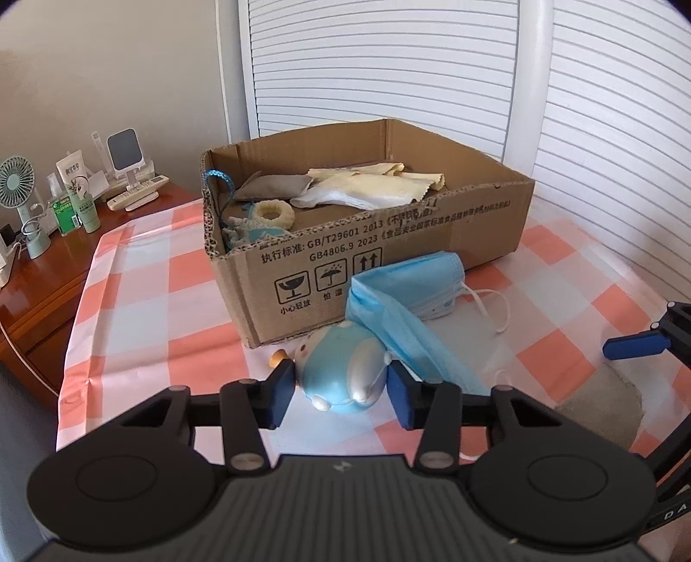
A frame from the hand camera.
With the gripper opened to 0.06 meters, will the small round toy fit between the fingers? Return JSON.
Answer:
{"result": true}
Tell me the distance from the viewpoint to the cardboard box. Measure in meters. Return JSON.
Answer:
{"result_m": 0.210}
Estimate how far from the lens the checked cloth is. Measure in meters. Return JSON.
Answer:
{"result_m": 0.241}
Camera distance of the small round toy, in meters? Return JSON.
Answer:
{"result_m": 0.130}
